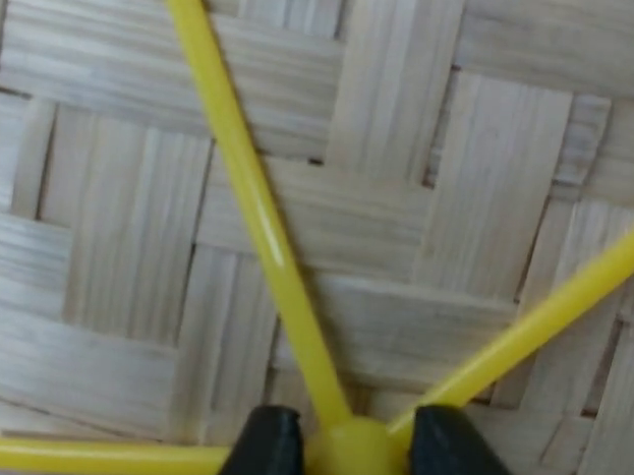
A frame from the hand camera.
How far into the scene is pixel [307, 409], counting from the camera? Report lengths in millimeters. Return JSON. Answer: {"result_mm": 112}
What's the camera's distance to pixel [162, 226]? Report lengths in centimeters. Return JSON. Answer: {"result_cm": 10.9}
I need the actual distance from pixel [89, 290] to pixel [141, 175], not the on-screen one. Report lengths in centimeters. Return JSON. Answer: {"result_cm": 1.6}
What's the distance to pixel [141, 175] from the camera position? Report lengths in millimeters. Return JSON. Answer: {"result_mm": 108}
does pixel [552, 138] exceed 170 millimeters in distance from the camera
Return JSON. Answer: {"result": false}
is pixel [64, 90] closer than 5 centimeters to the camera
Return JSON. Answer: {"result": false}
